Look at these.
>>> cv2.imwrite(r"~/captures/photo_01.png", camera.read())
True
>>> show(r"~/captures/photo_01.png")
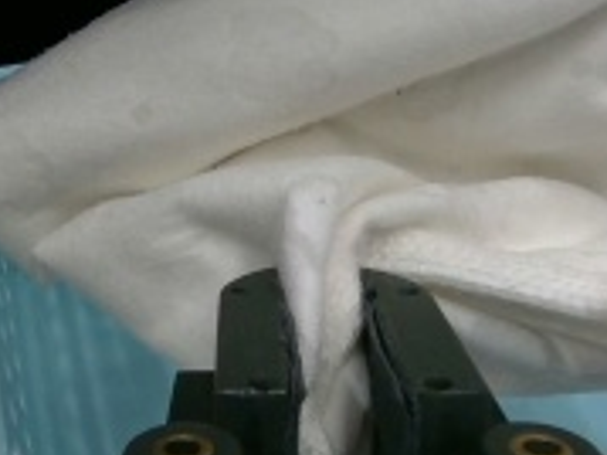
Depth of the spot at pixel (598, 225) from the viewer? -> 12.6cm, roughly.
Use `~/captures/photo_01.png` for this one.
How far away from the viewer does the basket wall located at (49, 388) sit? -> The camera is 23.9cm from the basket wall located at (49, 388).
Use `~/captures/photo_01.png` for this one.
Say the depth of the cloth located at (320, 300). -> Roughly 9.9cm.
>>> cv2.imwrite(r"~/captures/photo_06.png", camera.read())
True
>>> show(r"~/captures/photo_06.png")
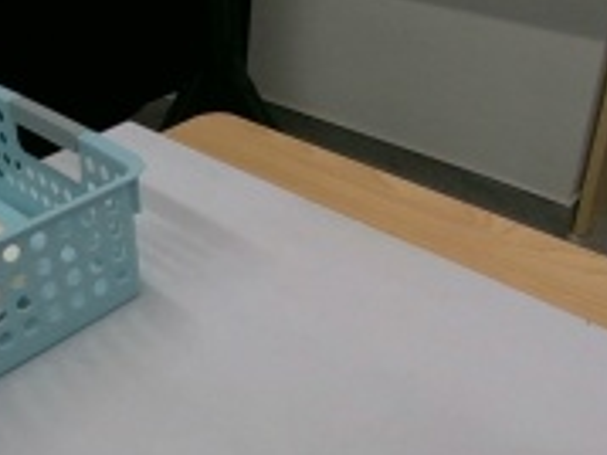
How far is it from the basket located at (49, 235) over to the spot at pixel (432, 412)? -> I'd say 20.5cm.
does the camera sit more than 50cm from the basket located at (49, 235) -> no
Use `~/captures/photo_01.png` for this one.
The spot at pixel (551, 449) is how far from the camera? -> Roughly 7.1cm from the viewpoint.
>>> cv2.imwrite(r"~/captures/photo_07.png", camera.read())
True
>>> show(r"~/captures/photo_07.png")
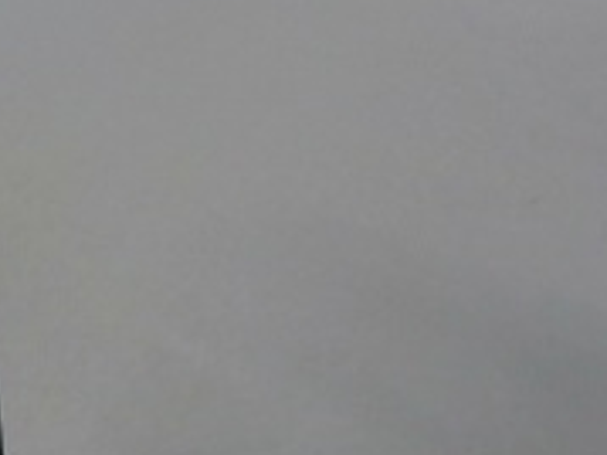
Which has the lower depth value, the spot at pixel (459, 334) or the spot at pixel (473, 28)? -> The spot at pixel (459, 334) is the nearer one.
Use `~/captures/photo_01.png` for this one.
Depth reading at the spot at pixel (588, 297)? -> It's roughly 10.6cm from the lens.
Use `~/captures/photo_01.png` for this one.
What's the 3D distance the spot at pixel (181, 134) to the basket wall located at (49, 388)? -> Around 15.0cm, point to point.
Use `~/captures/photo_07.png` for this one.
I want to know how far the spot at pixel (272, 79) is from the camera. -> 25.3cm or so.
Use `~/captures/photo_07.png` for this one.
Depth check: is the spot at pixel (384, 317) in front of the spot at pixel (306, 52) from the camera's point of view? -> yes
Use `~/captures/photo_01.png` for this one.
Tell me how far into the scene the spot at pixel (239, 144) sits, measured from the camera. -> Roughly 12.8cm from the viewpoint.
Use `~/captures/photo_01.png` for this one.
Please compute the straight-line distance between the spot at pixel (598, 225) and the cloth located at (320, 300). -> Best guess: 5.5cm.
